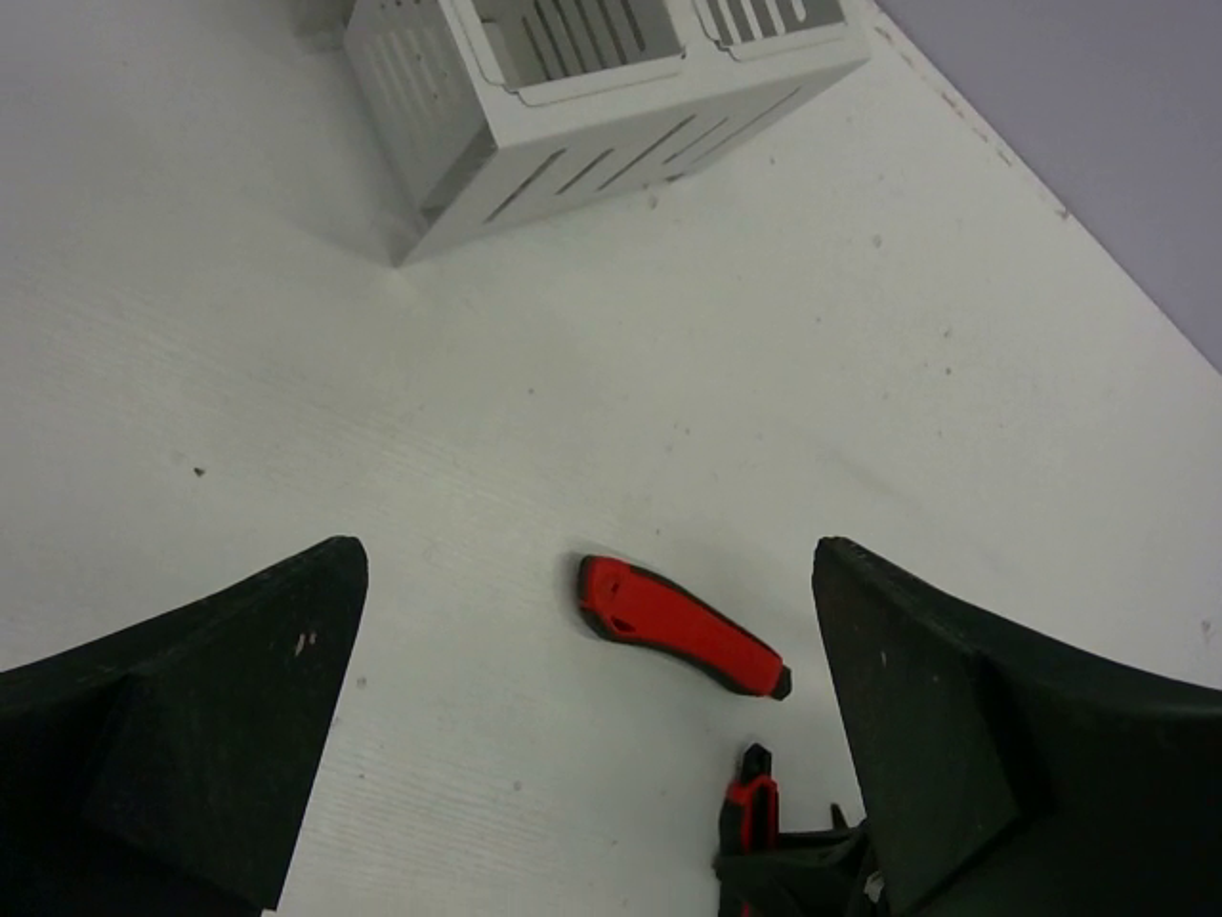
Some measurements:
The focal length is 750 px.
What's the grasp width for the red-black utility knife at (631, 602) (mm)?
32 mm.
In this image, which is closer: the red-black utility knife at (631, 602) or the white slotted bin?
The white slotted bin.
